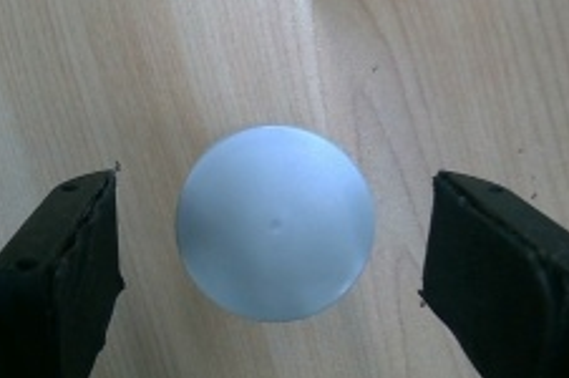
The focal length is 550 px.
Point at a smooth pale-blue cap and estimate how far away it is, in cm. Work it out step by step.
Location: (275, 205)
Opposite edges: (177, 224), (373, 224)
Size in pixels = 373 - 177 = 196 px
Real size ≈ 3.9 cm
Distance = focal length * real size / size in pixels = 550 * 3.9 / 196 = 10.9 cm
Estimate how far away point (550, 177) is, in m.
0.16
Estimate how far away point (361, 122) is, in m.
0.16
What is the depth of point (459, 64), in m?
0.16
